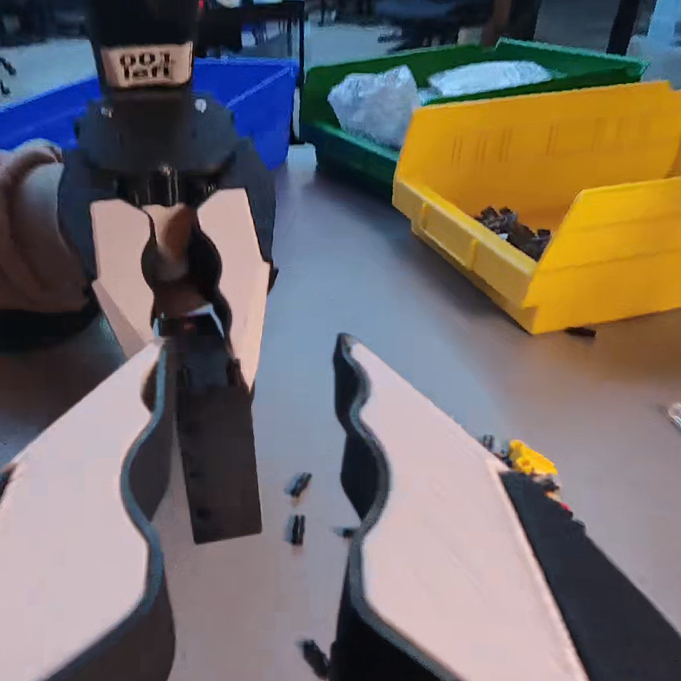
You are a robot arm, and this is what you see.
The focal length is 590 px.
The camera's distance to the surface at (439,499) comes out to 8.8 cm.
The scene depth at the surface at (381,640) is 6.7 cm.
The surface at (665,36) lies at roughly 561.5 cm from the camera.
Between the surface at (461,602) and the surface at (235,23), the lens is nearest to the surface at (461,602).
